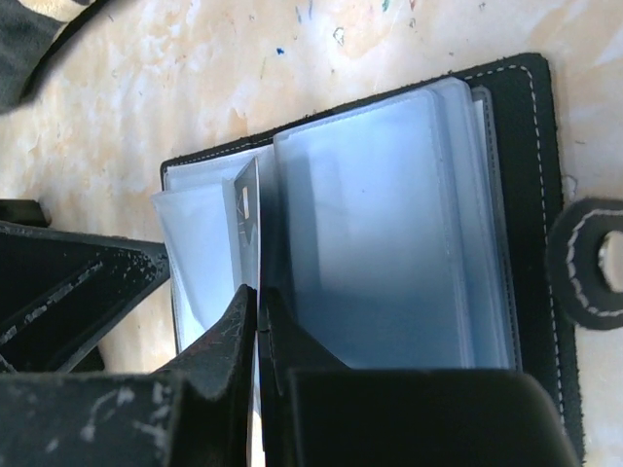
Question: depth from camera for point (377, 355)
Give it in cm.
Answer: Approx. 12.9 centimetres

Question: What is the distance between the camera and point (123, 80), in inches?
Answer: Approx. 8.8 inches

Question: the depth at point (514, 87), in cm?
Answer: Approx. 11.1 centimetres

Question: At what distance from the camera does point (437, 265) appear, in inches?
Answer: Approx. 4.6 inches

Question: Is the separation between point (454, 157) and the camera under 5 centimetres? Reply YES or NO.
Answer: NO

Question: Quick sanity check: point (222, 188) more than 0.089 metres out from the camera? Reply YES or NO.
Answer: YES

